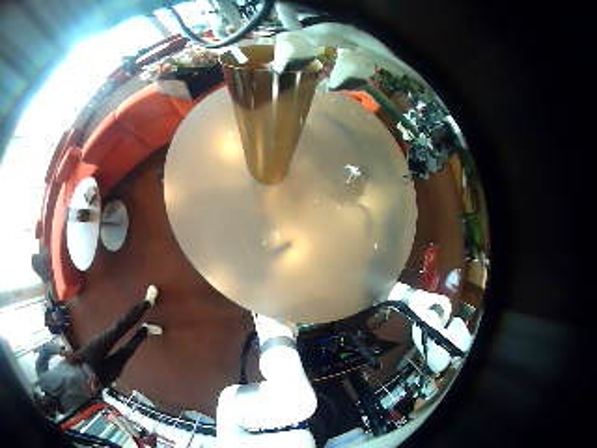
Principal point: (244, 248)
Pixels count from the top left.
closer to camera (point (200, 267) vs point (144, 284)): point (200, 267)
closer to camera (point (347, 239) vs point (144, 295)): point (347, 239)
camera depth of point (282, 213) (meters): 0.330
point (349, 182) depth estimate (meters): 0.301
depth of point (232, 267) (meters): 0.352
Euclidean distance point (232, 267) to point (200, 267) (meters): 0.086
